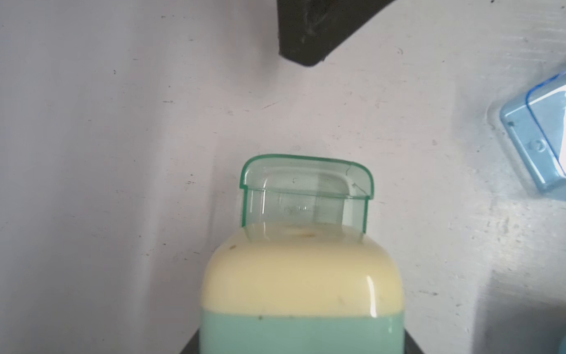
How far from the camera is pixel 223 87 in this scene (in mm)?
156

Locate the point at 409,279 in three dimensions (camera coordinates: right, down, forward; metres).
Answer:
(0.064, 0.048, 0.143)

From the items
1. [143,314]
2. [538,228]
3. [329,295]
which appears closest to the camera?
[329,295]

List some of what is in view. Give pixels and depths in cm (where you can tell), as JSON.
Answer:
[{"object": "pencil sharpener", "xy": [302, 313], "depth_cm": 6.6}, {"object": "tray", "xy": [306, 193]}]

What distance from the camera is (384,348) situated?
0.220 feet

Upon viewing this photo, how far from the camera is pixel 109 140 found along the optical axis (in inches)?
6.58

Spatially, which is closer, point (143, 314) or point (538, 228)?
point (538, 228)

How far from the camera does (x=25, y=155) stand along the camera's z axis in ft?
0.576

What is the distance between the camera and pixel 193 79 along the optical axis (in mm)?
159

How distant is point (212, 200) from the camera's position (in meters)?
0.157

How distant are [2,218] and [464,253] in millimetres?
270

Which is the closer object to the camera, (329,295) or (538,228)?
(329,295)

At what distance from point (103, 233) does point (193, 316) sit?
0.071 meters

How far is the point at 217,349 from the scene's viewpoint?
69mm

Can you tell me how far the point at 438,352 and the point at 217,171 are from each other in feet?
0.466

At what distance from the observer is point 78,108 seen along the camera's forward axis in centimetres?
17.1

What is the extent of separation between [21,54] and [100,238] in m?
0.124

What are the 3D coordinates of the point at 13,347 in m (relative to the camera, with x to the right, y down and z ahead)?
(-0.165, 0.096, 0.174)
